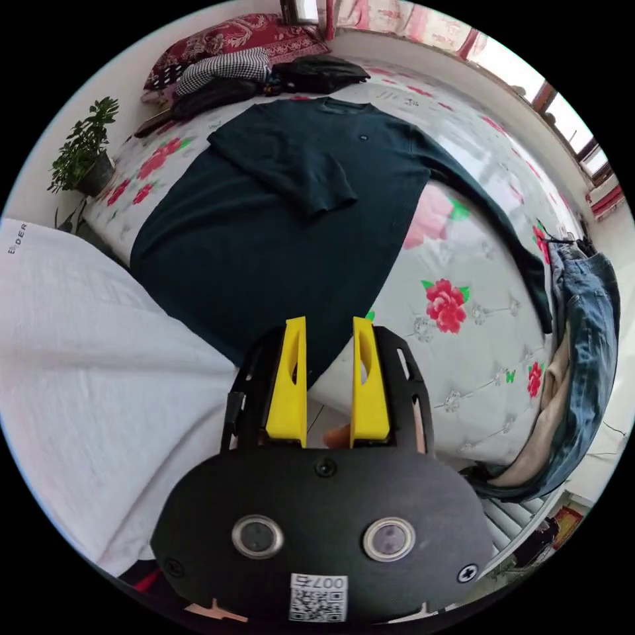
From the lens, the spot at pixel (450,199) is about 0.297 m away.
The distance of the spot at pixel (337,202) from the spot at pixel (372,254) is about 0.114 m.
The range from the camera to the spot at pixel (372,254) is 0.281 m.
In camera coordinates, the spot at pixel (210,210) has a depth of 0.297 m.
